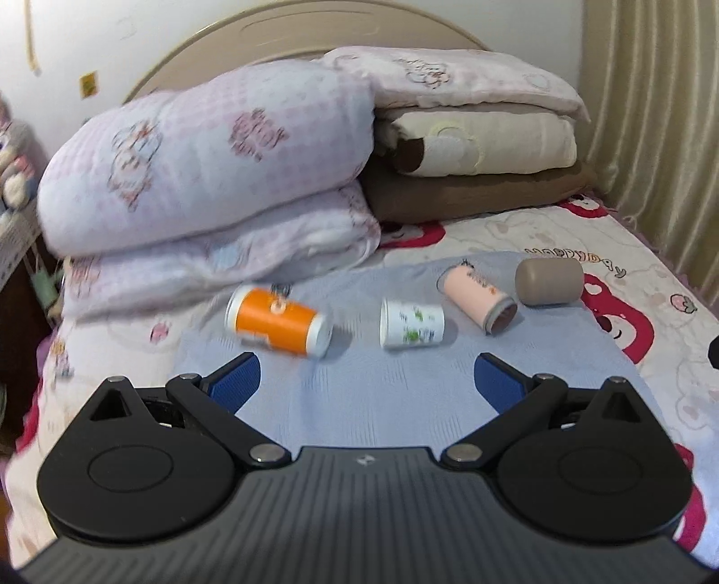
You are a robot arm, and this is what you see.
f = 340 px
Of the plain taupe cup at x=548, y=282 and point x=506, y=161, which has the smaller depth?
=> The plain taupe cup at x=548, y=282
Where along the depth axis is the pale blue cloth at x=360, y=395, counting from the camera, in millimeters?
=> 412 mm
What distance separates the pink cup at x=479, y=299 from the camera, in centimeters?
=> 46.2 cm
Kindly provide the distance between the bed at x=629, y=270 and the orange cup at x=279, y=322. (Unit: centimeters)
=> 75.1 cm
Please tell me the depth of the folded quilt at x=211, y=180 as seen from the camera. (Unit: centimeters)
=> 45.7 cm
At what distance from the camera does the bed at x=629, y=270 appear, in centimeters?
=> 59.9 cm
